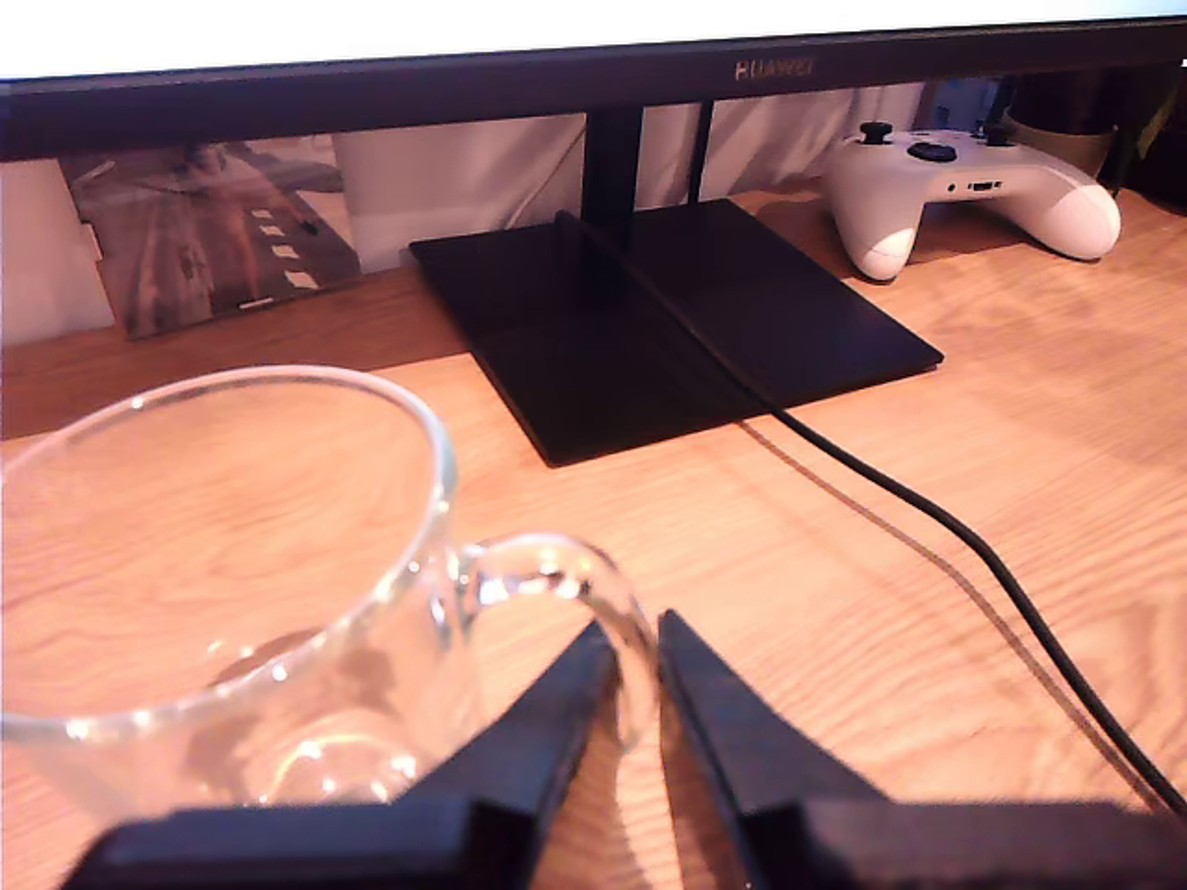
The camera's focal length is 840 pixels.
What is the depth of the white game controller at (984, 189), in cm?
44.9
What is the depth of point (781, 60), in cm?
28.2
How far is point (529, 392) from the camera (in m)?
0.32
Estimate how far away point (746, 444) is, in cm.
31.2
